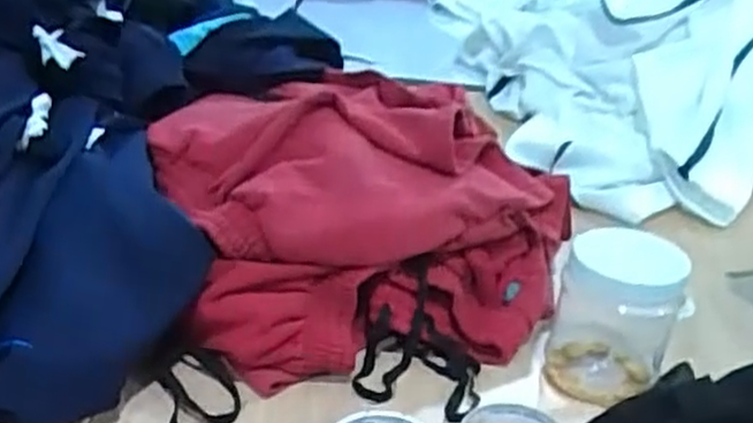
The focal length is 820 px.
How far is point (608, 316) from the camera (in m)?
0.654
